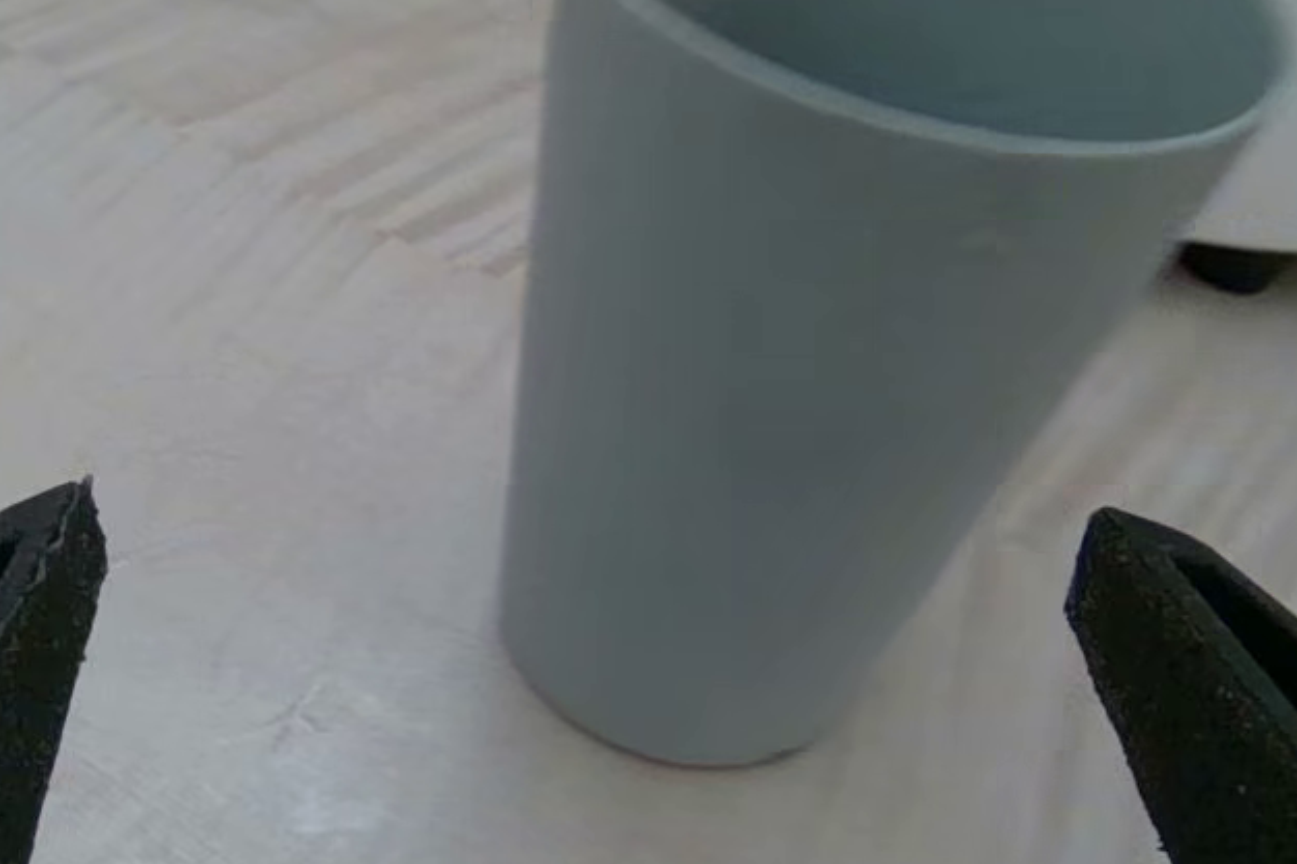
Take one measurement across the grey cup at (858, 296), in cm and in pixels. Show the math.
Real size ≈ 6.7 cm
Opposite edges: (528, 267), (1120, 320)
Apparent size = sqrt((1120 - 528)^2 + (320 - 267)^2) = 594 px
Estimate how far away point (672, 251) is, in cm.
14.2
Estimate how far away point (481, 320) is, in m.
0.276
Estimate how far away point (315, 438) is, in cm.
24.8
